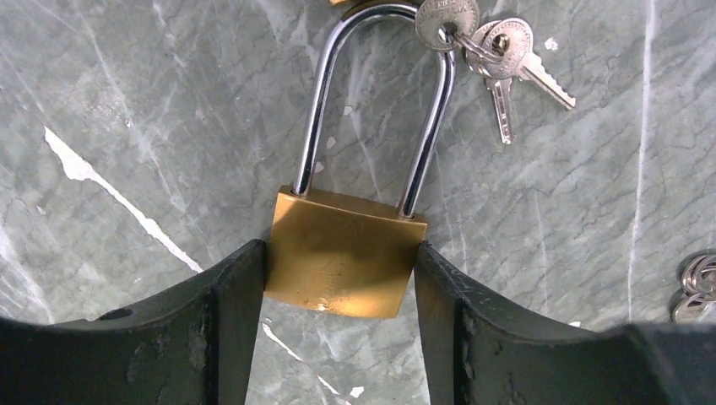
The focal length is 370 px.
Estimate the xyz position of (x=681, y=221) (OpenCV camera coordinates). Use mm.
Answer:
(140, 7, 156)

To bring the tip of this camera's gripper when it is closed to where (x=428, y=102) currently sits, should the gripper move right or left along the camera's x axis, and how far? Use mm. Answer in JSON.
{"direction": "right", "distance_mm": 32}

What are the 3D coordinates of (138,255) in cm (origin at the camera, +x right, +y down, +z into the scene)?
(-9.2, 2.1, 15.2)

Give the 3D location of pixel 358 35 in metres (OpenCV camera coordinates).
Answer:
(0.000, -0.057, 0.123)

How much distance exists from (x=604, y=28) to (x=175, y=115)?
0.154 metres

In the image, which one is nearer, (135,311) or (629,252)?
(135,311)

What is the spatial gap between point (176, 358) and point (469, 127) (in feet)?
0.385

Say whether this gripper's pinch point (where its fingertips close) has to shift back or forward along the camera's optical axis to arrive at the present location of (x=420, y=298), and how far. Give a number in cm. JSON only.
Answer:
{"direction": "back", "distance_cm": 1.8}

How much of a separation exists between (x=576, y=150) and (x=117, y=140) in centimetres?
17.4

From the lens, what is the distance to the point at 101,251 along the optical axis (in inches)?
5.93

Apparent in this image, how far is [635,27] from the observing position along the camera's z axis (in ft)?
0.409

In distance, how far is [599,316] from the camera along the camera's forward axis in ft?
0.574

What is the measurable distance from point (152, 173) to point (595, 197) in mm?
177

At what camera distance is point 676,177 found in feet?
0.484

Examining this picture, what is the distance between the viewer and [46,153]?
0.439ft

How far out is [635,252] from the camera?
161 millimetres

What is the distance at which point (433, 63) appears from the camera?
0.127 metres

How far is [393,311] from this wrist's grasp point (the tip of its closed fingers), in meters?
0.034

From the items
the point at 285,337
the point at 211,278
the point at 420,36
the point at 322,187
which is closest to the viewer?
the point at 211,278

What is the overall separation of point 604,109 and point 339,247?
11.3 cm

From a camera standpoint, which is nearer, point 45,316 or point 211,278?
point 211,278

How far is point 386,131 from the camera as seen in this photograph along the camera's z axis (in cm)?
13.6

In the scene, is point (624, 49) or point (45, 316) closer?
point (624, 49)

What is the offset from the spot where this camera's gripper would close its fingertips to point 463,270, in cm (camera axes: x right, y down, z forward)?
(5.3, 1.2, 1.2)

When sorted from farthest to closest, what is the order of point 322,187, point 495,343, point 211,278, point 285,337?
point 285,337 > point 322,187 > point 211,278 > point 495,343

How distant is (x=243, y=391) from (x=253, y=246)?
0.154 feet

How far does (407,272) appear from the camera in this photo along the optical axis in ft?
0.471
